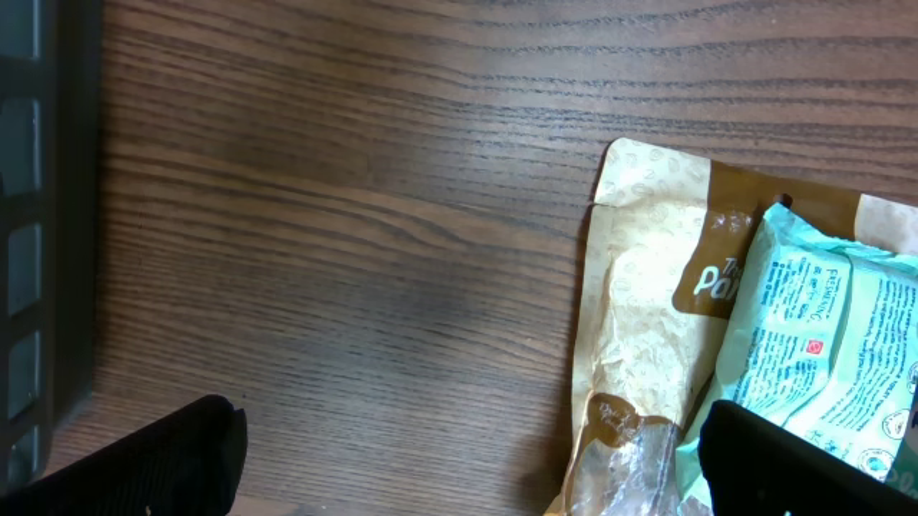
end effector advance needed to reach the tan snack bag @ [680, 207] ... 4.2 inches
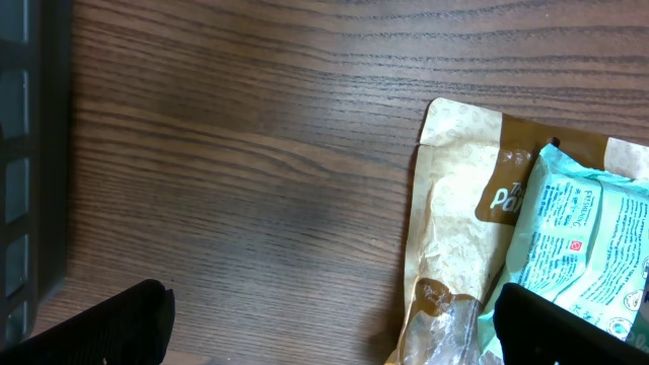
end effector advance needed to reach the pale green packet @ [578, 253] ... 2.7 inches
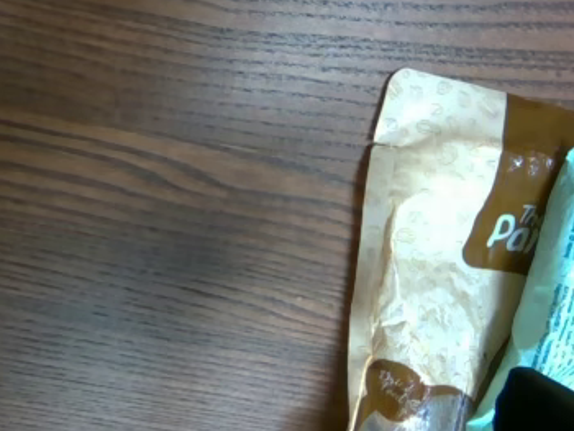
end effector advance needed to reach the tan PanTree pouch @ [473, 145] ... 4.2 inches
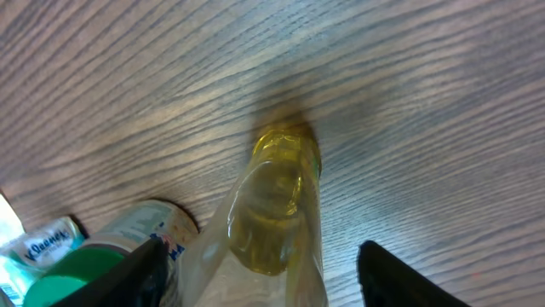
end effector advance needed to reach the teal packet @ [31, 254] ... 2.9 inches
